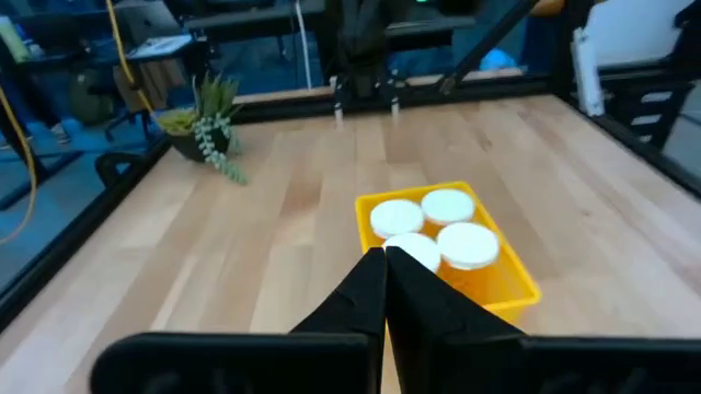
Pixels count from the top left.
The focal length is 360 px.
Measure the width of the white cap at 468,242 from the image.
Roughly 1.8 inches.

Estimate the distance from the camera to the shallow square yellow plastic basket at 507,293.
Roughly 10.3 inches.

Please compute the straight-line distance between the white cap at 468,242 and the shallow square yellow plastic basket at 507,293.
Roughly 1.8 inches.

